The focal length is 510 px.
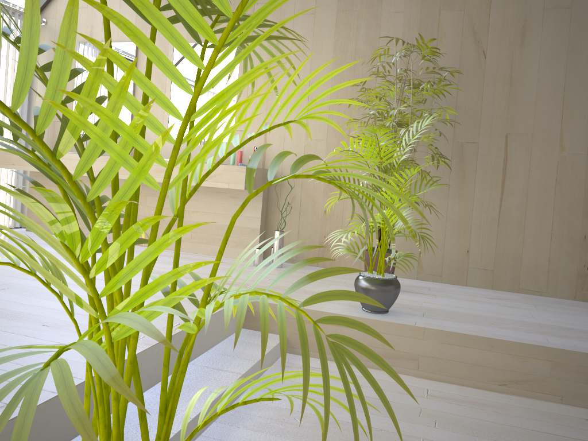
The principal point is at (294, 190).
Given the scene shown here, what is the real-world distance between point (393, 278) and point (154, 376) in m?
1.36

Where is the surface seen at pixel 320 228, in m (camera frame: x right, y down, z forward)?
(0.22, 0.32, 4.19)

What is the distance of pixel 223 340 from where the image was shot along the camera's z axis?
2.69 meters

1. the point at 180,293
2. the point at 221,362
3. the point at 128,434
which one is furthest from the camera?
the point at 221,362

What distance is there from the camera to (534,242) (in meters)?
3.71

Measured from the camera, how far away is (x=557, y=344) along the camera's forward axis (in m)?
2.51

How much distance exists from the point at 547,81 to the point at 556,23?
1.36 ft

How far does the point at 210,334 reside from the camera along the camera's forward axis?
2533 millimetres

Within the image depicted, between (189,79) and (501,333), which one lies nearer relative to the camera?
(501,333)

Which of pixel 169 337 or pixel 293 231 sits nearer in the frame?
pixel 169 337

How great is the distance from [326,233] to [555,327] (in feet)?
6.03

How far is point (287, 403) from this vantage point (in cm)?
221

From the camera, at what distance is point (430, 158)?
142 inches

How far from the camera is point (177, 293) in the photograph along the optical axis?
0.60 meters

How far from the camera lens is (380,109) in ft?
12.0

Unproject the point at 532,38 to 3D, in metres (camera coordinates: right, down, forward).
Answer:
(1.74, -1.11, 3.72)

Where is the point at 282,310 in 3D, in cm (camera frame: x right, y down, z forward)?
(-1, 14, 60)

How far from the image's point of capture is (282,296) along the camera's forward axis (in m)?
0.64

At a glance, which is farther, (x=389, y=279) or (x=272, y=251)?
(x=272, y=251)

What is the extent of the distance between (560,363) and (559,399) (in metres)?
0.18

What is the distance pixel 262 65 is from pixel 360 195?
3.50 metres

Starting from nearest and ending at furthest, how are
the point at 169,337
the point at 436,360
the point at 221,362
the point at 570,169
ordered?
1. the point at 169,337
2. the point at 221,362
3. the point at 436,360
4. the point at 570,169

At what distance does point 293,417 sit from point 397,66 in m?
2.82
